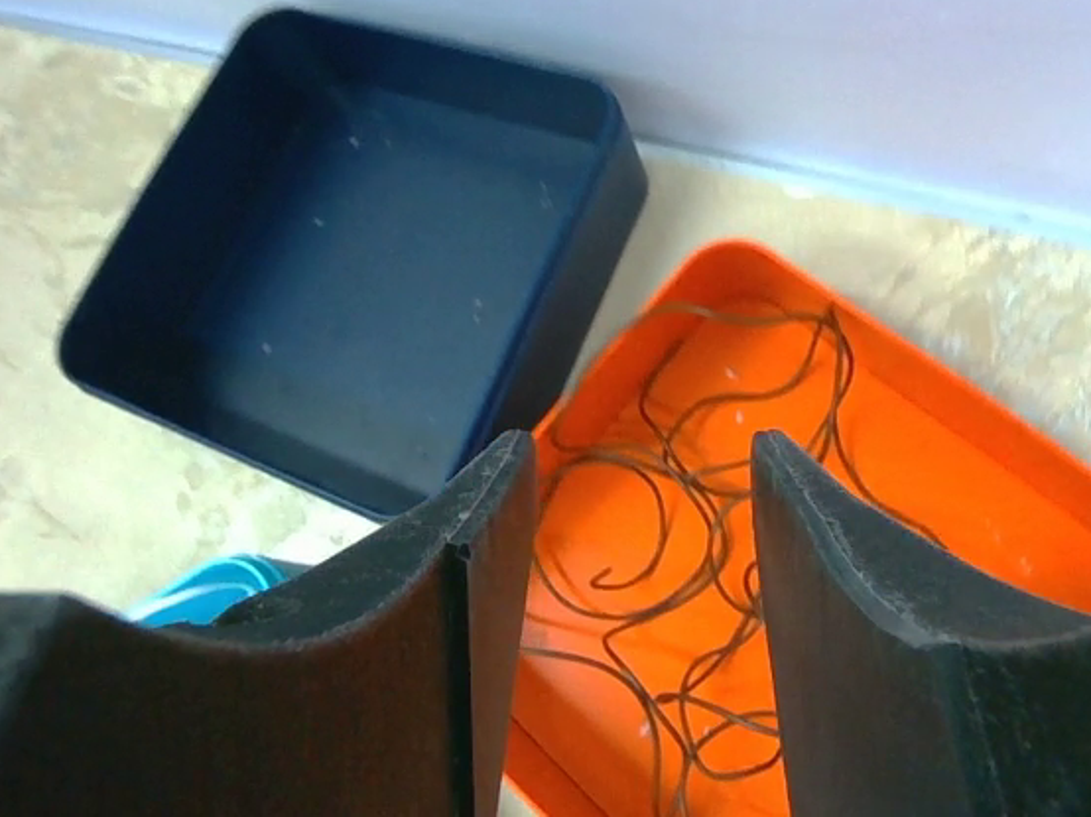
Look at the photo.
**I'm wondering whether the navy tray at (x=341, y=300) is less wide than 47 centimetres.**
yes

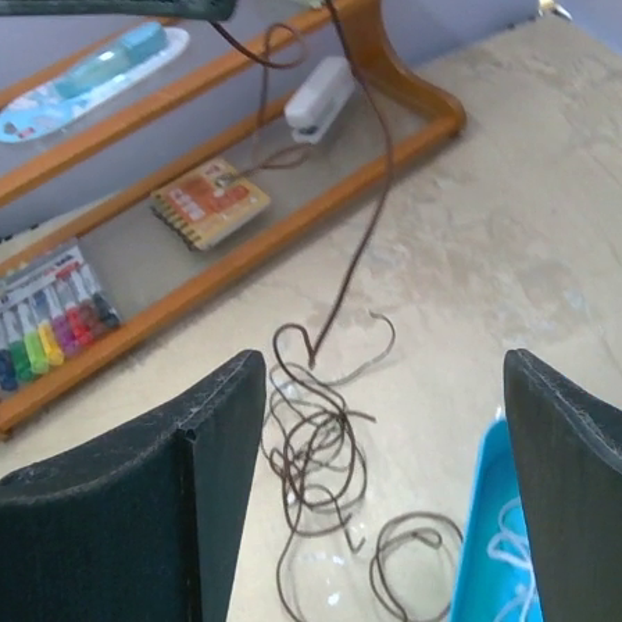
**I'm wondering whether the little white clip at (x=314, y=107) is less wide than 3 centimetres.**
no

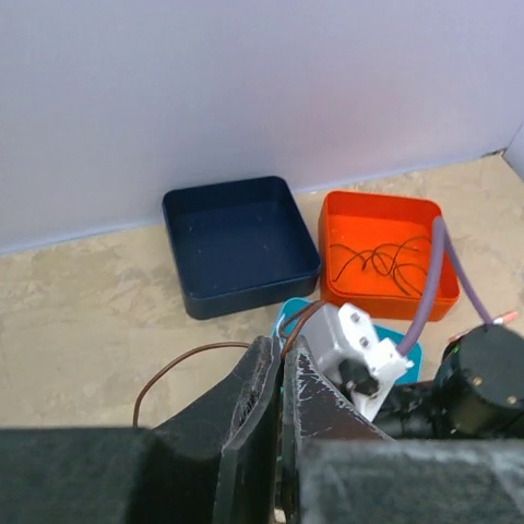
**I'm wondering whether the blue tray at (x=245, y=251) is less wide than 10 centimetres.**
no

